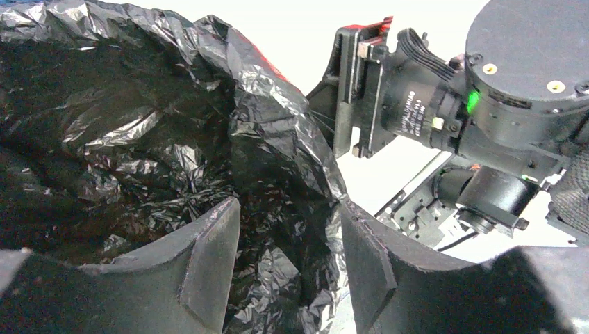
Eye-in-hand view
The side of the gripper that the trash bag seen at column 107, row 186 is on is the left.
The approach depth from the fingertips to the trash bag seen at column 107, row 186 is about 2.8 inches.
